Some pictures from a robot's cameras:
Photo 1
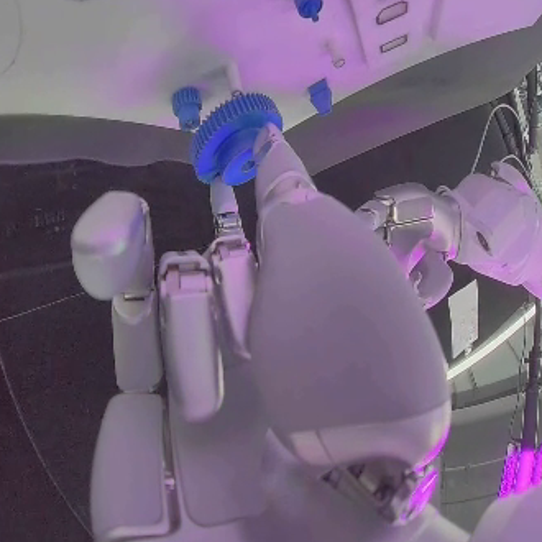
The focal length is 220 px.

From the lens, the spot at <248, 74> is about 141 millimeters away.
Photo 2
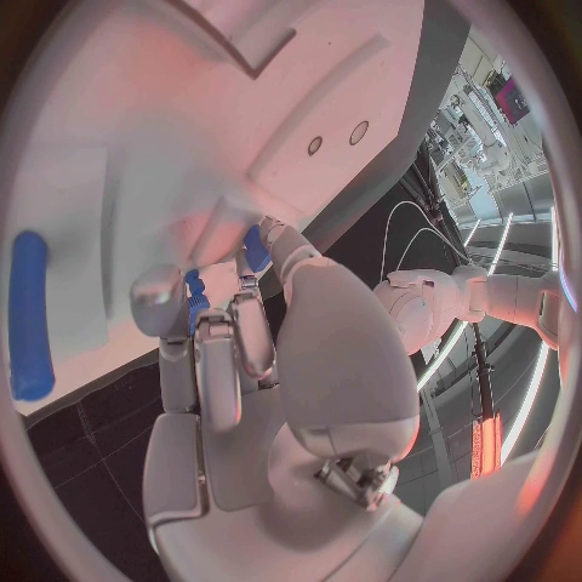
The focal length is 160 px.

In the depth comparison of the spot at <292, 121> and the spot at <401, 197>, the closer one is the spot at <292, 121>.
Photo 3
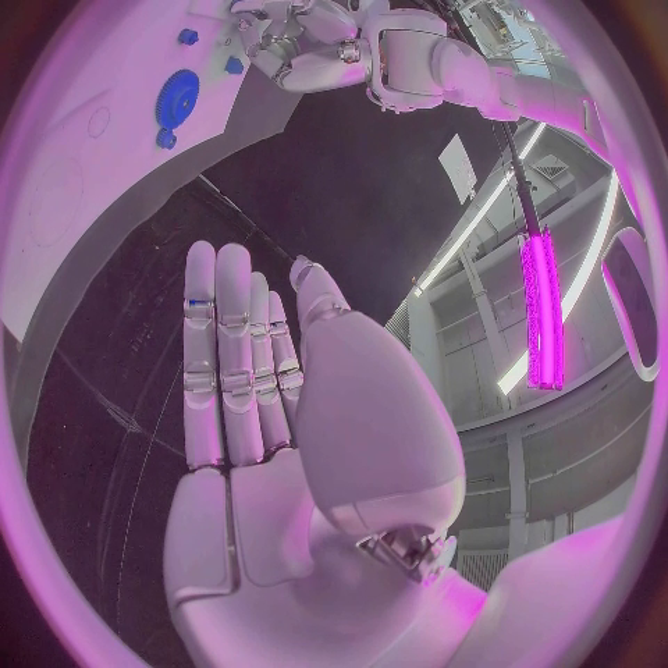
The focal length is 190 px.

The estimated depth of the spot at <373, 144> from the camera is 739 millimeters.
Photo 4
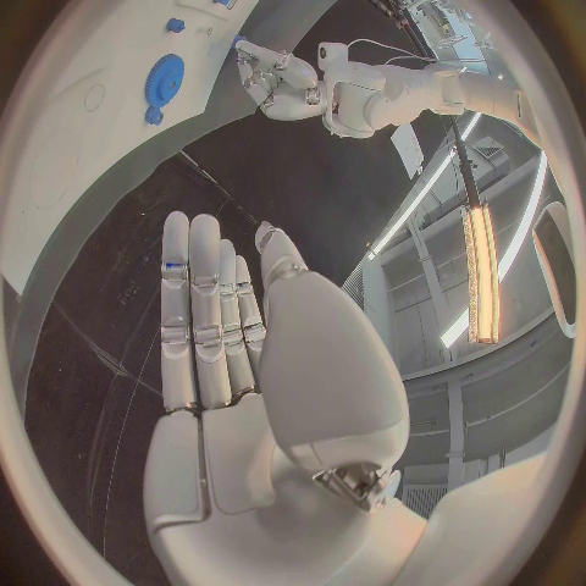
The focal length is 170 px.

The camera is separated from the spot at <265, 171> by 813 millimeters.
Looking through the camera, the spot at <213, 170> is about 756 millimeters away.
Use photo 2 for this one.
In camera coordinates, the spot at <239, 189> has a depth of 94 millimeters.
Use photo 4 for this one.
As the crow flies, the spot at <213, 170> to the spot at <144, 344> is 770 millimeters.
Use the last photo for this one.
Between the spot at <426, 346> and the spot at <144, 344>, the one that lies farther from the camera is the spot at <426, 346>.
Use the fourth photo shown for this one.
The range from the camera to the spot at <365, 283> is 2159 millimeters.
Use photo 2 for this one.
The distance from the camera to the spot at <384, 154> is 206 millimeters.
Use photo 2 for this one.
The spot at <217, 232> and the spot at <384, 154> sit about 276 millimeters from each other.
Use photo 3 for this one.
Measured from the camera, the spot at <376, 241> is 990 millimeters away.
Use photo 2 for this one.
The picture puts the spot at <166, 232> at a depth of 76 millimeters.
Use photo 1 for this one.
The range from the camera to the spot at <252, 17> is 90 millimeters.
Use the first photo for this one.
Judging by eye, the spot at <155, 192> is 665 millimeters from the camera.
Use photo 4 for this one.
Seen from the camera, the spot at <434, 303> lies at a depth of 1674 millimeters.
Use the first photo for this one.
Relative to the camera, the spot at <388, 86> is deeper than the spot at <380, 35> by 98 millimeters.
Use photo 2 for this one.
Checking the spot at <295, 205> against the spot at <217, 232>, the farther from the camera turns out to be the spot at <295, 205>.
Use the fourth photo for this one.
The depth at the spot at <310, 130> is 730 millimeters.
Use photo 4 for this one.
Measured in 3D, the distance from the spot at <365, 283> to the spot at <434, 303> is 999 millimeters.
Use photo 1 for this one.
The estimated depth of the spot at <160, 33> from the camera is 79 millimeters.
